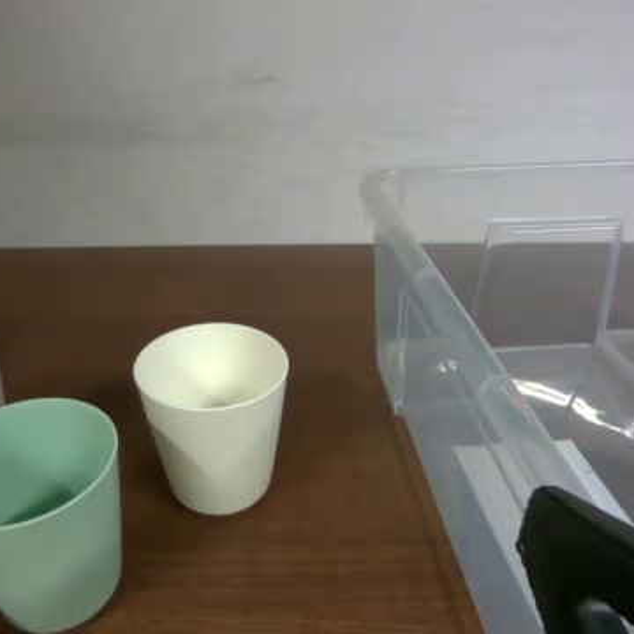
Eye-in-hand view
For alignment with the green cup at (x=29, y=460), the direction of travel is left.
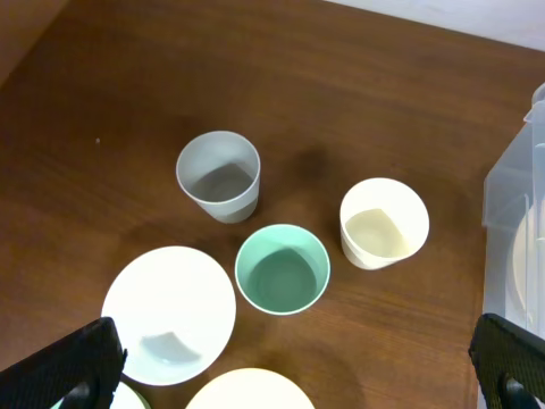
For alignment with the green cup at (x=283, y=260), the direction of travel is left.
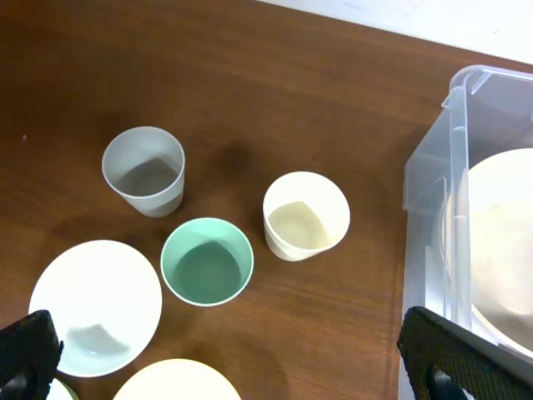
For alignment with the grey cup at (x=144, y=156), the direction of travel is left.
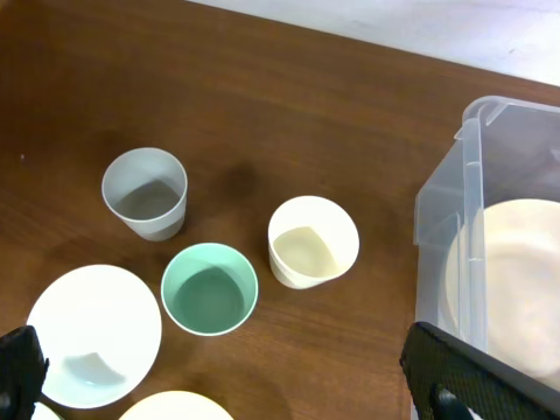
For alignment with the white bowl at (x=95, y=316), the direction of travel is left.
